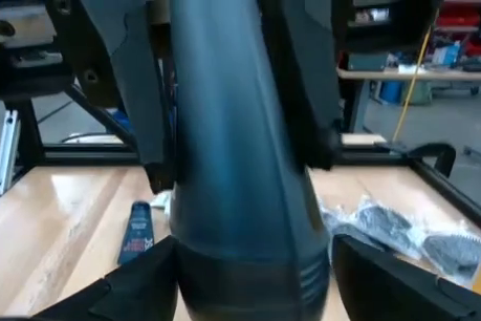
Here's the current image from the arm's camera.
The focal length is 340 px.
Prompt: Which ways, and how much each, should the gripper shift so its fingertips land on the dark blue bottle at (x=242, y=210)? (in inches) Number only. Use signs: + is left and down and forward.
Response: 0.2, -1.0, -1.0

